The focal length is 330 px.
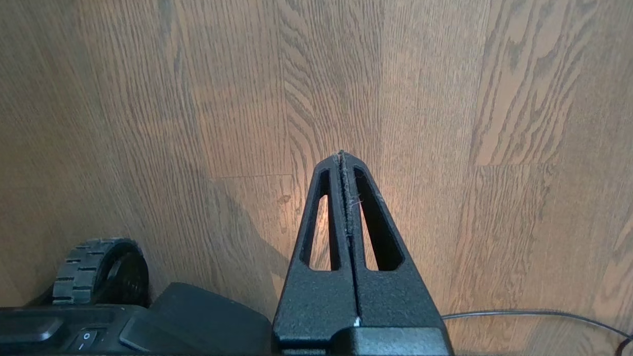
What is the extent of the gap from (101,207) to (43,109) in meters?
0.157

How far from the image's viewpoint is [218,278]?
0.557 m

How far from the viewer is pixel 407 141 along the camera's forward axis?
1.490 ft

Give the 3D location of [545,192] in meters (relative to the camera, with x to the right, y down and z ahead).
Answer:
(0.333, 0.021, 0.482)

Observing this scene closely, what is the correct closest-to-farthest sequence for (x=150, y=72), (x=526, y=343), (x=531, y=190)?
(x=150, y=72), (x=531, y=190), (x=526, y=343)

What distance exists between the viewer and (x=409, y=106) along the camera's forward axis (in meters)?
0.436

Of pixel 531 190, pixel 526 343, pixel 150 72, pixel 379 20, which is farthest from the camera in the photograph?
pixel 526 343

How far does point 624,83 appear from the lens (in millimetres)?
427

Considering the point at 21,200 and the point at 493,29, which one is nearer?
the point at 493,29

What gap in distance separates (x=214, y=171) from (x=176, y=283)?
0.190 meters

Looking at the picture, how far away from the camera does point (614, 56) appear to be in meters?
0.414

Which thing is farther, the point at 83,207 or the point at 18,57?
the point at 83,207

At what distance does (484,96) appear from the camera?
429 mm

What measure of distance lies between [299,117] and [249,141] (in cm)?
7.9

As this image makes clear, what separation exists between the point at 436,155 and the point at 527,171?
0.441ft

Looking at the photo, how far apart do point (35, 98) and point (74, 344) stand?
0.328 meters

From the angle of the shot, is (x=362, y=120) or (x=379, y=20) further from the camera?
(x=362, y=120)

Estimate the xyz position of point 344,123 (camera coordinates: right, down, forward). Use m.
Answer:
(0.037, -0.074, 0.448)

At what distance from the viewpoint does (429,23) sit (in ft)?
1.306

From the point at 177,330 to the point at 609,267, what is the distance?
658 millimetres

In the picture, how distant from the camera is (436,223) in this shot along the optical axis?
50.0cm

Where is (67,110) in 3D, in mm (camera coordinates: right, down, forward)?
(-343, -92, 449)

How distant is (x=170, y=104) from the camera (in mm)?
444
